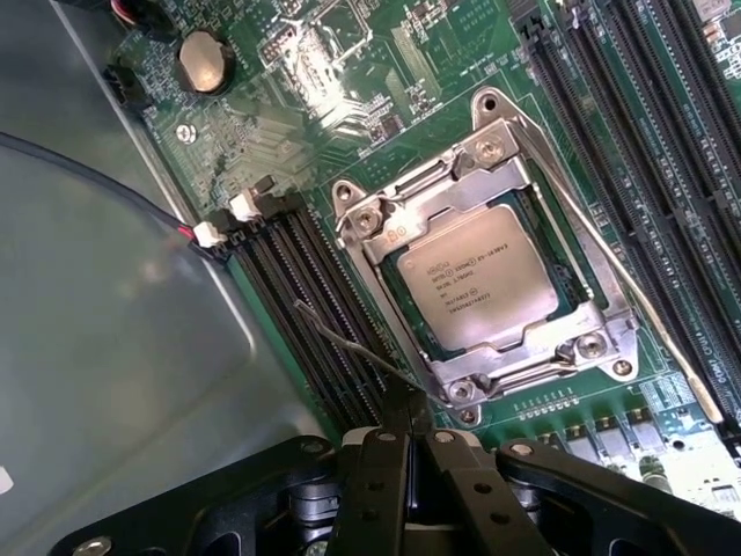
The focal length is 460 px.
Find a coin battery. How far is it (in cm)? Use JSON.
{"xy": [203, 60], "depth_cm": 16.4}
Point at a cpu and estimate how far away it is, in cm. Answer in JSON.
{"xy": [486, 283], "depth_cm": 14.8}
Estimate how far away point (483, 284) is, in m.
0.149
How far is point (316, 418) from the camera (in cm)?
20.0
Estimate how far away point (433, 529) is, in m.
0.081
